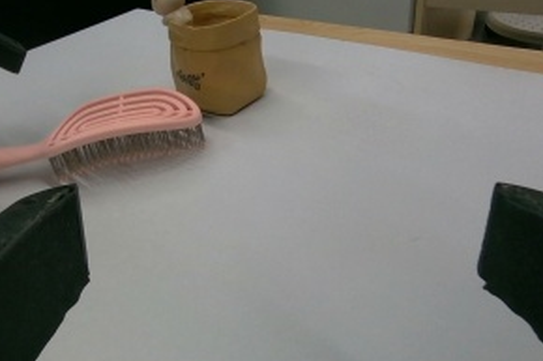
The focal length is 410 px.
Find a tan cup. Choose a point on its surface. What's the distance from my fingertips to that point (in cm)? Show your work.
Where the fingertips would meet: at (278, 195), depth ≈ 11.2 cm
Tan cup: at (216, 43), depth ≈ 30.7 cm
Ahead = object depth - fingertip depth = 30.7 - 11.2 = 19.5 cm
Right of the fingertips ≈ -3.1 cm
Down from the fingertips ≈ -10.3 cm
Total distance = sqrt(ahead^2 + right^2 + down^2) = sqrt(19.5^2 + (-3.1)^2 + (-10.3)^2) = 22.3 cm
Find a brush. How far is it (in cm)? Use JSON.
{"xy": [141, 124], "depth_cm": 28.1}
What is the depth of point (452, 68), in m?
0.36
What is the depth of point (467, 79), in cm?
33.9
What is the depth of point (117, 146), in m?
0.31
